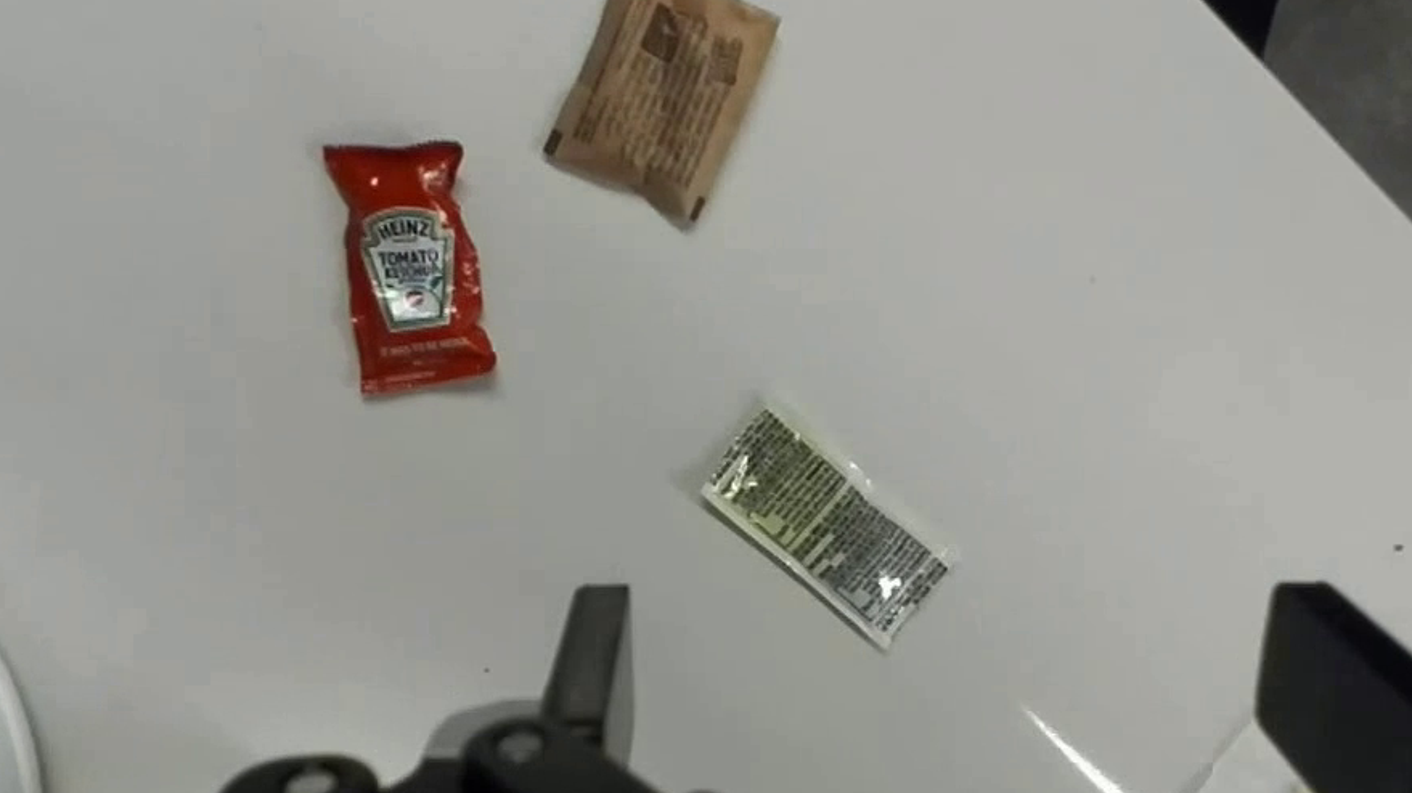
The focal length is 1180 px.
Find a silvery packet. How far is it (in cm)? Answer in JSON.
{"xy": [831, 527], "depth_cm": 36.4}
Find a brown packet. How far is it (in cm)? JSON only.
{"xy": [665, 89], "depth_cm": 33.6}
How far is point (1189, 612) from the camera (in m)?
0.379
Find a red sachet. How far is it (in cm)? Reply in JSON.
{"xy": [412, 270], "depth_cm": 33.4}
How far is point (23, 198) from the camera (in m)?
0.330
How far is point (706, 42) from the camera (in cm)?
33.5
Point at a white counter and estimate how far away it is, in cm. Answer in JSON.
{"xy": [97, 84], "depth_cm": 32.7}
